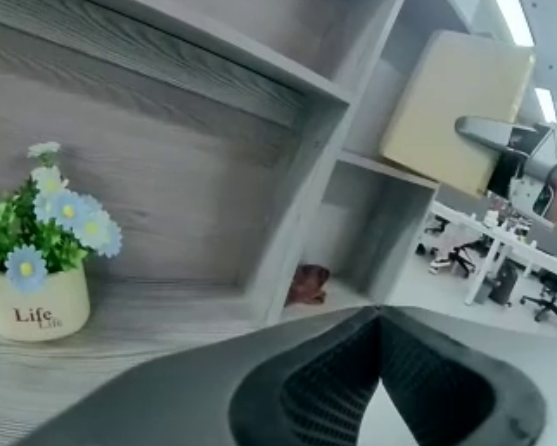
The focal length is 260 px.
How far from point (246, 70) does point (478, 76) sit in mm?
319

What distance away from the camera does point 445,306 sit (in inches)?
79.62

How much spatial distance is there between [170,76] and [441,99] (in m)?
0.358

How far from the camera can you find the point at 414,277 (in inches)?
95.90

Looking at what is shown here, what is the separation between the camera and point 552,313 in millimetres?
2054

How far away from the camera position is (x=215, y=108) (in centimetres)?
33.8

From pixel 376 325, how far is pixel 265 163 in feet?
1.098

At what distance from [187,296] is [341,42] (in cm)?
43.0

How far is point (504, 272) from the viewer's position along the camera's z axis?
2.155m

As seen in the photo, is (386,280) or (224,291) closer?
(224,291)

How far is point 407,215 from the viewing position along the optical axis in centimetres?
47.3

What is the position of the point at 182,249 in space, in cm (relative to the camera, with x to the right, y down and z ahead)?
(-14.4, 4.2, 42.1)

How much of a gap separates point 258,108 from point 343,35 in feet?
0.514

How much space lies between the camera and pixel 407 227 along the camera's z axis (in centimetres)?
47.3

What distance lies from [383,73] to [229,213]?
1.192 ft

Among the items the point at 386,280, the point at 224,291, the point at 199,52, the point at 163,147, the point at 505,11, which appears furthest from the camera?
the point at 505,11

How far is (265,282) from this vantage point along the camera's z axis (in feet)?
1.327

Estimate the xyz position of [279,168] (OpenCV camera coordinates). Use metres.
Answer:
(-0.001, -0.080, 0.394)

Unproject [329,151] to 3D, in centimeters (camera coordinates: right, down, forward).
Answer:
(5.7, -8.4, 29.7)

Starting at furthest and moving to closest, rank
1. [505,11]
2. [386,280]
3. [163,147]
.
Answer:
1. [505,11]
2. [386,280]
3. [163,147]

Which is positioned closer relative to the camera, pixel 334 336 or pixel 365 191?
pixel 334 336

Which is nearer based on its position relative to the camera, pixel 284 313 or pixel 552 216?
pixel 552 216

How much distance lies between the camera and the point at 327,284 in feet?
1.809
